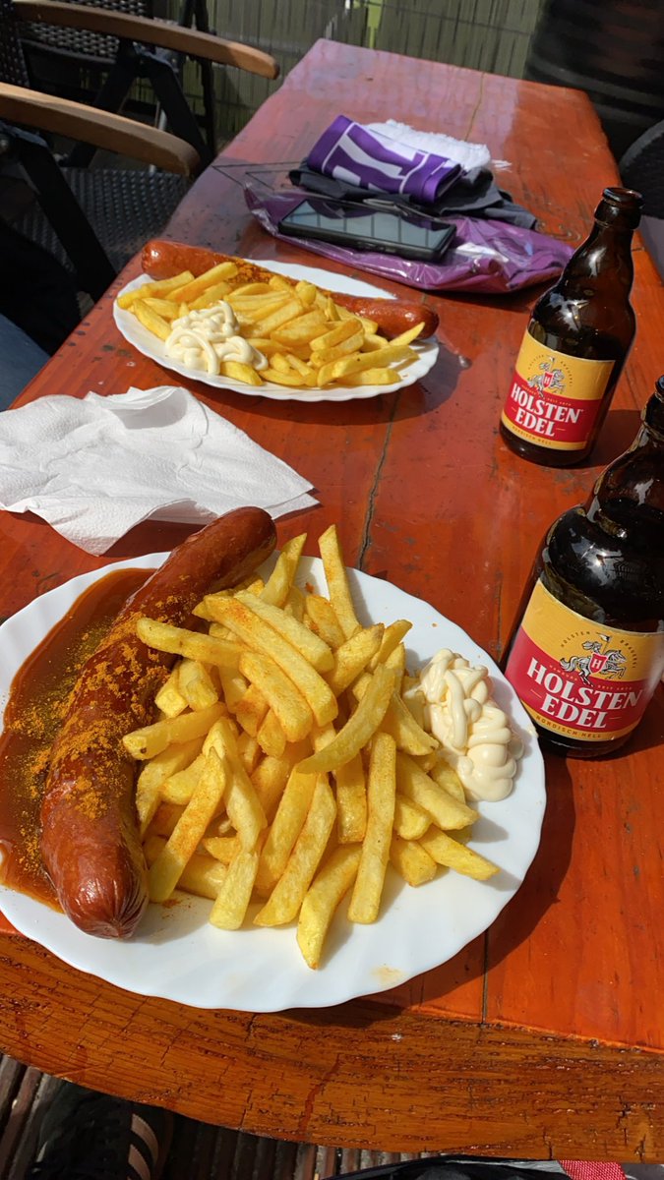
checking depth order, the white ceramic plate at (271, 388) or the black fabric garment at (452, 202) nearer the camera? Answer: The white ceramic plate.
checking depth order, the second plate of fries at (288, 340) or the currywurst sausage at (118, 709) nearer the camera? Answer: The currywurst sausage.
Need the second plate of fries at (288, 340)'s length. Answer: 227 millimetres.
